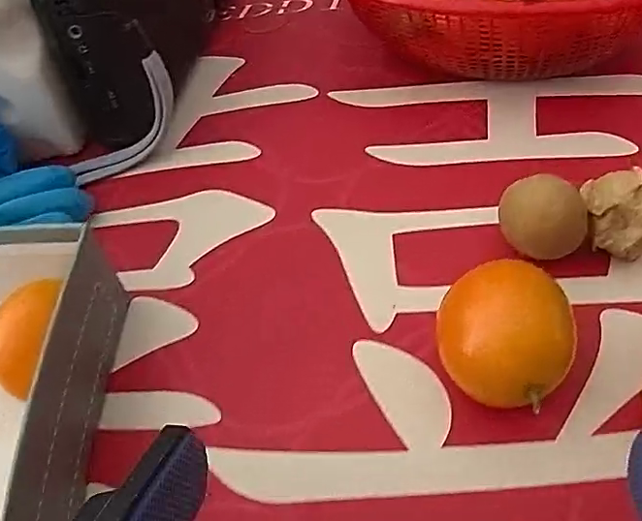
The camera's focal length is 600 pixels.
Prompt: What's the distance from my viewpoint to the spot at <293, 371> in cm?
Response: 16.8 cm

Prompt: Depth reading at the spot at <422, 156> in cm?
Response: 21.4 cm

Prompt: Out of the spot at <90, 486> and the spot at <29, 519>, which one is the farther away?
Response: The spot at <90, 486>

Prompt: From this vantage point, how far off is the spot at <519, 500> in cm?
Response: 13.1 cm

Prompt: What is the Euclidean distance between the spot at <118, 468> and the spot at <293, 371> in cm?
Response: 5.9 cm

